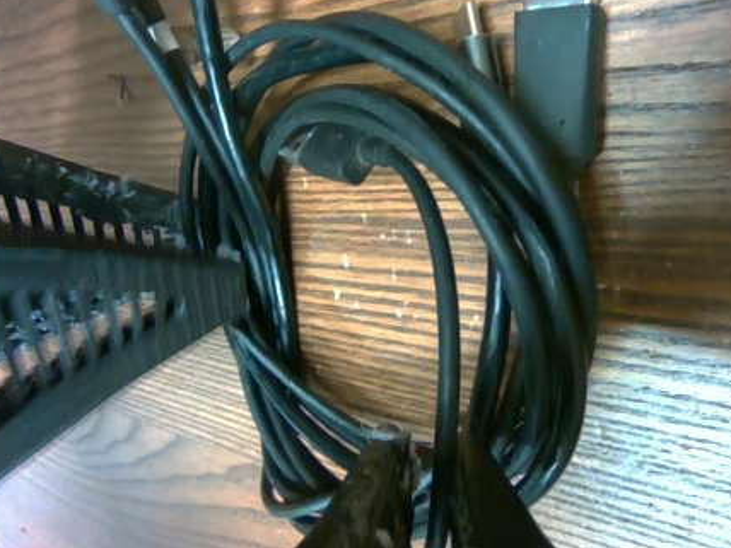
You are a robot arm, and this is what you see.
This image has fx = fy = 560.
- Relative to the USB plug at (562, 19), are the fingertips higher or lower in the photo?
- Lower
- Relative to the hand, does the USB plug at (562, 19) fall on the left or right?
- Right
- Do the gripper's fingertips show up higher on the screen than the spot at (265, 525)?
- Yes
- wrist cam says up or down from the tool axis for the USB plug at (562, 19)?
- Up
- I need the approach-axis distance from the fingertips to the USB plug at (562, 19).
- 0.031 m
